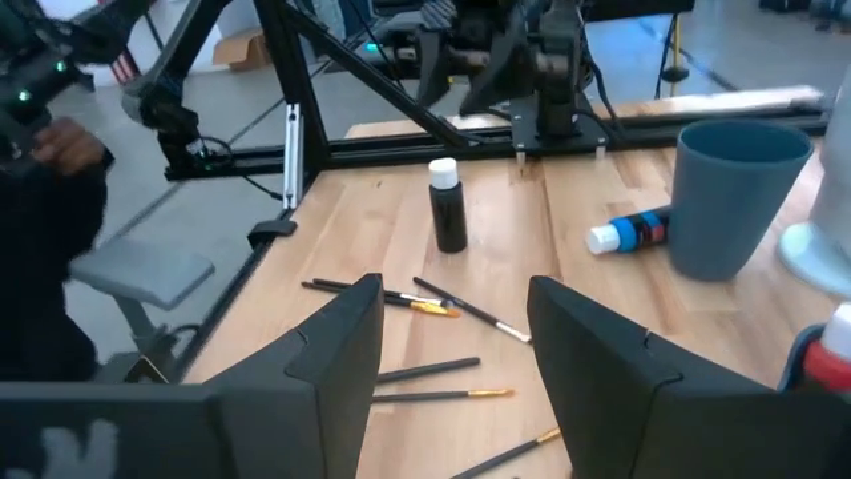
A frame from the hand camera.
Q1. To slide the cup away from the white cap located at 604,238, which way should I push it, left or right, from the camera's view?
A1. Right

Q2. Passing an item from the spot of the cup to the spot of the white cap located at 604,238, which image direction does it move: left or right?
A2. Left

